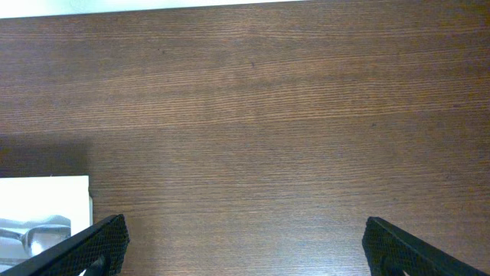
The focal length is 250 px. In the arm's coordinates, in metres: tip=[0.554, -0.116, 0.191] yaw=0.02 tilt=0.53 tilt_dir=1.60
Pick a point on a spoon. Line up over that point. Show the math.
Spoon: pixel (44, 236)
Going straight down, the gripper lands at: (244, 183)
Gap right in the picture ≈ -0.227 m
Gap up in the picture ≈ -0.061 m
Picture right, in the arm's axes = (cos(yaw), sin(yaw)) = (cos(0.02), sin(0.02)) = (1.000, 0.020)
Picture up, in the arm's axes = (-sin(yaw), cos(yaw)) = (-0.020, 1.000)
Move = gap right * picture right + gap up * picture up = -0.227 * (1.000, 0.020) + (-0.061) * (-0.020, 1.000) = (-0.226, -0.066) m
Target = tip + move = (0.554, -0.116) + (-0.226, -0.066) = (0.328, -0.182) m
Distance to move = sqrt((-0.226)^2 + (-0.066)^2) = 0.235 m
Already lined up (within 0.02 m)? 0.235 >= 0.02, so no
